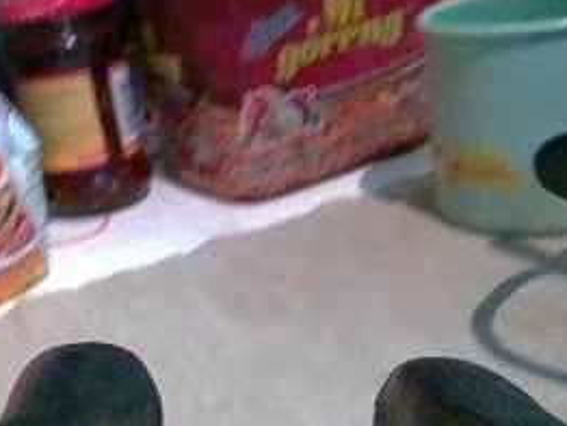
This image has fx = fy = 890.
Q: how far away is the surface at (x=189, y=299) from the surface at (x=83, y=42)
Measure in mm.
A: 146mm
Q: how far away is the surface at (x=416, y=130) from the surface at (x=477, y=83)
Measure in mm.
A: 123mm
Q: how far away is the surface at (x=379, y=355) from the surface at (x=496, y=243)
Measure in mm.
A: 87mm
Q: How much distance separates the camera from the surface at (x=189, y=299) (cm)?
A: 33.1cm
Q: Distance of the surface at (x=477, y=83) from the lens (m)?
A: 0.327m
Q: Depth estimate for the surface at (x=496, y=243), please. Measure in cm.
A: 34.1cm
